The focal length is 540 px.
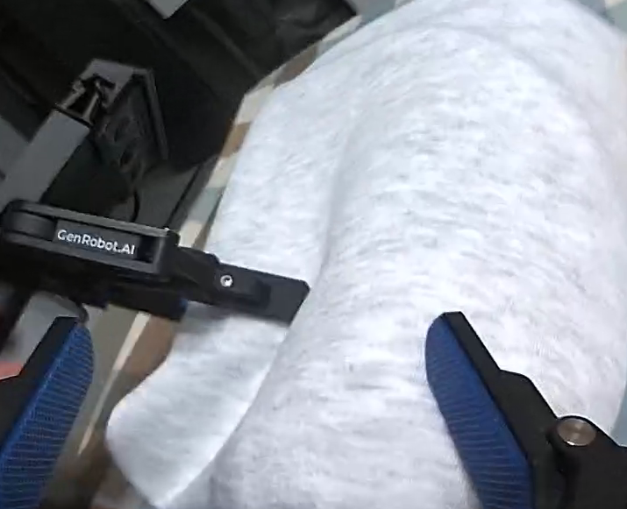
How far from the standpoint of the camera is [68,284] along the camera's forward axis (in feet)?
0.59

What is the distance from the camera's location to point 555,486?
7.5cm

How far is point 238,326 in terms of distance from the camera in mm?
195

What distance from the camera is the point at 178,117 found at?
205.3cm

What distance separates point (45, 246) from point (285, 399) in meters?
0.10

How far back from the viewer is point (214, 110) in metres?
1.98

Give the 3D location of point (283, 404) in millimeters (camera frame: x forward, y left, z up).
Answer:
(140, 7, -40)

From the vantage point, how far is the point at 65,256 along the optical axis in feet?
0.55

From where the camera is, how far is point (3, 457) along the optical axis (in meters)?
0.07

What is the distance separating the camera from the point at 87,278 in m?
0.18

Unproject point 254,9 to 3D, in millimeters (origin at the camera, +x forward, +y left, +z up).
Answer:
(1899, 216, 931)
